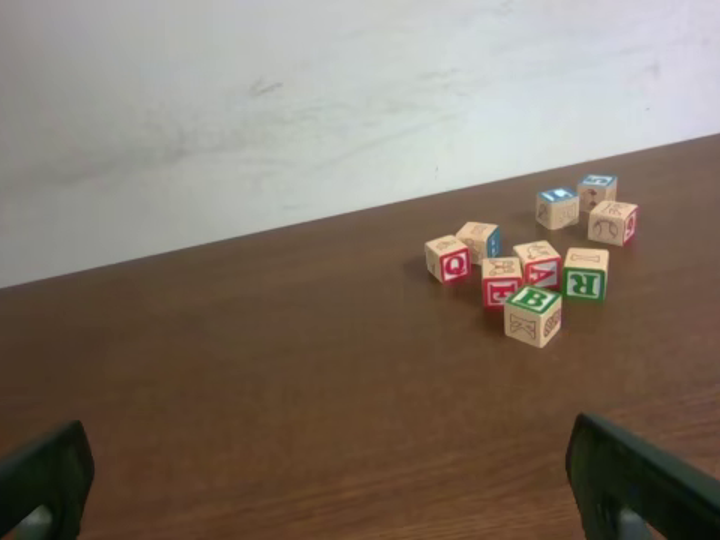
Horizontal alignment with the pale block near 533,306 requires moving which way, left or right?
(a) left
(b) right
b
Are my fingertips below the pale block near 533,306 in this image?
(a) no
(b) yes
b
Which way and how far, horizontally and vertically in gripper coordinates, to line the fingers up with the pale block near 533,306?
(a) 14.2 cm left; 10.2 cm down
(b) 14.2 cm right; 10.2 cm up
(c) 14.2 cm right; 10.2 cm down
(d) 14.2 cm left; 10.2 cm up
c
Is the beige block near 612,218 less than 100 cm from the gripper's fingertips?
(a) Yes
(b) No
a
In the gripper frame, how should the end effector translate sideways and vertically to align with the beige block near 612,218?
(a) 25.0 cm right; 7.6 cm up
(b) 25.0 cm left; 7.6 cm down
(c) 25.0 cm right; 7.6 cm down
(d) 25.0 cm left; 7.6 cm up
c
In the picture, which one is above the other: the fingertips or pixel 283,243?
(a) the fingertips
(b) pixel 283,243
b
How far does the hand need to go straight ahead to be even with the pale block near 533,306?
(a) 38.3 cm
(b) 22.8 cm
b
